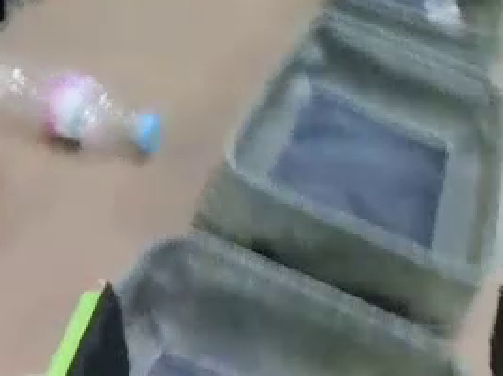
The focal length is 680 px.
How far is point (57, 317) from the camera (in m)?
0.439
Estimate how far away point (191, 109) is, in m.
0.642
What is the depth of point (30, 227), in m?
0.488
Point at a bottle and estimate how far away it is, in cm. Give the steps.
Location: (70, 105)
Opposite edges: (56, 135), (79, 72)
Span in the image = sqrt((79 - 56)^2 + (135 - 72)^2) = 67 px
Real span: about 5.6 cm
Depth = focal length * real span / span in the image = 680 * 5.6 / 67 = 56.8 cm
